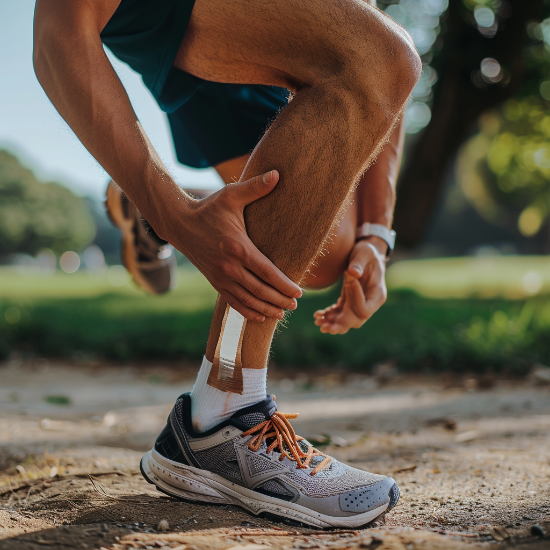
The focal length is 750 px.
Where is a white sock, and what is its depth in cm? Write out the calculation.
Position in the image: (223, 401)
Endpoints: (190, 411), (267, 378)
Size in the image = √((267 - 190)² + (411 - 378)²) = 84 px
Physical size ≈ 9.7 cm
Distance from the camera = focal length · physical size / size in the image = 750 · 9.7 / 84 = 86.6 cm
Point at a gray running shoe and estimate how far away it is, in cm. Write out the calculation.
Position in the image: (263, 470)
Endpoints: (156, 443), (395, 503)
Size in the image = √((395 - 156)² + (503 - 443)²) = 246 px
Physical size ≈ 28.4 cm
Distance from the camera = focal length · physical size / size in the image = 750 · 28.4 / 246 = 86.6 cm
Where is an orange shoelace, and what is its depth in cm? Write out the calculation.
Position in the image: (283, 440)
Endpoints: (258, 425), (327, 465)
Size in the image = √((327 - 258)² + (465 - 425)²) = 80 px
Physical size ≈ 9.4 cm
Distance from the camera = focal length · physical size / size in the image = 750 · 9.4 / 80 = 88.1 cm
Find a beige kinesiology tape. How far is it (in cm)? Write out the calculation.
Position in the image: (229, 354)
Endpoints: (224, 390), (233, 309)
Size in the image = √((233 - 224)² + (390 - 309)²) = 81 px
Physical size ≈ 9.3 cm
Distance from the camera = focal length · physical size / size in the image = 750 · 9.3 / 81 = 86.1 cm
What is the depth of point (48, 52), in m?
0.80
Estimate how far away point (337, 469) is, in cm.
87.8
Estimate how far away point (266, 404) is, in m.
0.89
